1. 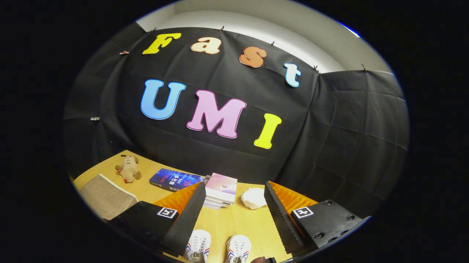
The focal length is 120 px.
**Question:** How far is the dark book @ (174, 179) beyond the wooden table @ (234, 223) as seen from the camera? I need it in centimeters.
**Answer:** 14.3cm.

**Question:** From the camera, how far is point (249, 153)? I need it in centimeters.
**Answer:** Close to 90.6cm.

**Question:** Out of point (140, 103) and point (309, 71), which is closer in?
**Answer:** Looks like point (140, 103).

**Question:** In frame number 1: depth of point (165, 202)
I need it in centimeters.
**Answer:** I'd say 8.1cm.

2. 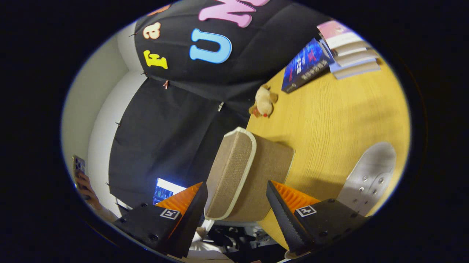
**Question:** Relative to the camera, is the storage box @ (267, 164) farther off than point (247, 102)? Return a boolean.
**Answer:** False

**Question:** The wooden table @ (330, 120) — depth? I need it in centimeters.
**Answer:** Its depth is about 21.7cm.

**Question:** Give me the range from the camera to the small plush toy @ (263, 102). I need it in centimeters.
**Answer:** Roughly 53.8cm.

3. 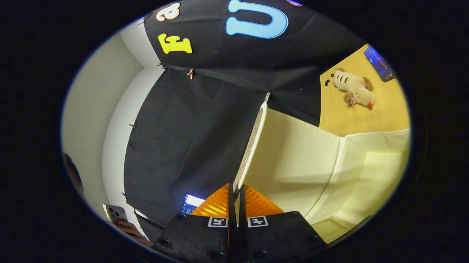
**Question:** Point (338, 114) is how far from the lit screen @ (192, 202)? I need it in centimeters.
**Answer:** Close to 103.6cm.

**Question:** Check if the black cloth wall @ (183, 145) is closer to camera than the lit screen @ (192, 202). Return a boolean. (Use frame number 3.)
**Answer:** False

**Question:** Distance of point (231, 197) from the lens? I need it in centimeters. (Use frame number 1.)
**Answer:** The depth is 48.2cm.

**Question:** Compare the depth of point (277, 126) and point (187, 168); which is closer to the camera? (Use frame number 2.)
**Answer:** Point (277, 126) sits closer.

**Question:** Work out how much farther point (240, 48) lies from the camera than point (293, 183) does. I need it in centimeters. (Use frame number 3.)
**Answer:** Point (240, 48) is 41.4cm farther back.

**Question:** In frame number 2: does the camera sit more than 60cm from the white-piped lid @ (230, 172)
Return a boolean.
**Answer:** False

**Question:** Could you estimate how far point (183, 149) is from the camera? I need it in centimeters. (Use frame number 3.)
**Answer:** It's 82.9cm away.

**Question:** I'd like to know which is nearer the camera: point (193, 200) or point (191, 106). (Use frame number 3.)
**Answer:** I'd say point (193, 200).

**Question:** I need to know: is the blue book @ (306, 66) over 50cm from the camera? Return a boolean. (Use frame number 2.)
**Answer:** False

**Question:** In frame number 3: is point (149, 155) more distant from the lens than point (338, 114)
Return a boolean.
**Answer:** True

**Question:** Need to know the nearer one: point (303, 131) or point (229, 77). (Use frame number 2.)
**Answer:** The closer one is point (303, 131).

